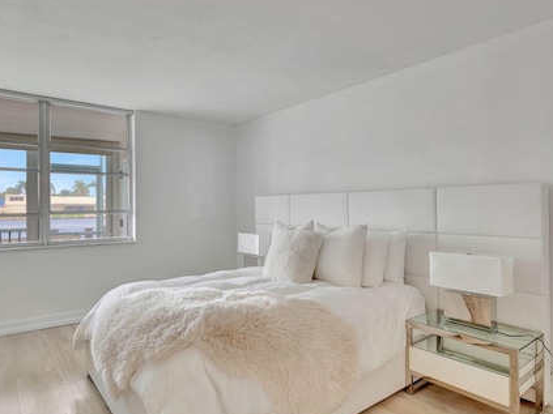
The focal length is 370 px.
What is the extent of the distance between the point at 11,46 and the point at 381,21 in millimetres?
2576

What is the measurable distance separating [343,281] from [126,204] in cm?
303

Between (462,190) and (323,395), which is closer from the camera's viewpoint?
(323,395)

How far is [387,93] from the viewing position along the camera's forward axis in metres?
3.30

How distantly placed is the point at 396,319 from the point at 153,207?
3219mm

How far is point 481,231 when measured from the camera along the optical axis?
253 cm

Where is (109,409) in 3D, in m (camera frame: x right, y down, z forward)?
(-1.04, 1.26, 2.21)

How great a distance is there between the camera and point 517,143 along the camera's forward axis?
99.5 inches

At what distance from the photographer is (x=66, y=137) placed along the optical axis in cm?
418

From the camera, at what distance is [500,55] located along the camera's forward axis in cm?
261

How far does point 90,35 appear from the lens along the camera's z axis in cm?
251

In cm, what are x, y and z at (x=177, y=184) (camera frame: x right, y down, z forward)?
(-129, -28, 474)

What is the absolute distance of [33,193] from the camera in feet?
12.8

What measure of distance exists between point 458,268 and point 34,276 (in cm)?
393

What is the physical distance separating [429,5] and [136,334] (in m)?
2.45

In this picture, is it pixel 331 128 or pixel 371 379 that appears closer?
pixel 371 379

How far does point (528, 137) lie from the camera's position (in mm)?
2474

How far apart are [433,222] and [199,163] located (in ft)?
10.3

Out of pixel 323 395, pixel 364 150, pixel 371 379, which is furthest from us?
pixel 364 150

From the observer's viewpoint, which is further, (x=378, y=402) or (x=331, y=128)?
(x=331, y=128)

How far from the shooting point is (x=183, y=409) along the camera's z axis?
143 cm

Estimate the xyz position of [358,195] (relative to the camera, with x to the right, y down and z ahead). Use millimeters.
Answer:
(740, -99, 3354)

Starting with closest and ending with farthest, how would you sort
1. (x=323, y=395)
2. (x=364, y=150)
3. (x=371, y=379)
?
1. (x=323, y=395)
2. (x=371, y=379)
3. (x=364, y=150)
